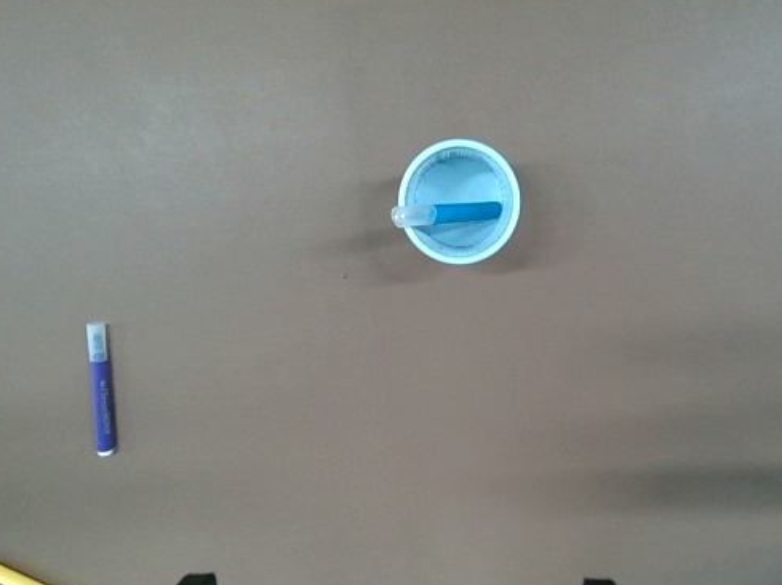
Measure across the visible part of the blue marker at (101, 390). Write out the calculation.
Physical span ≈ 13.1 cm
Endpoints: (96, 322), (107, 454)
Apparent span = √((107 - 96)² + (454 - 322)²) = 132 px
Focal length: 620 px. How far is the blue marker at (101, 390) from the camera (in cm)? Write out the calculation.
Depth = focal length · physical span / apparent span = 620 · 13.1 / 132 = 61.5 cm
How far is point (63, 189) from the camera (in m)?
0.55
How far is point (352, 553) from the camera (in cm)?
64.0
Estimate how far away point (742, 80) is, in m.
0.52
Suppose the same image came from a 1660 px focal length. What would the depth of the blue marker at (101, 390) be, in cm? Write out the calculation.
Depth = focal length · physical span / apparent span = 1660 · 13.1 / 132 = 164.7 cm
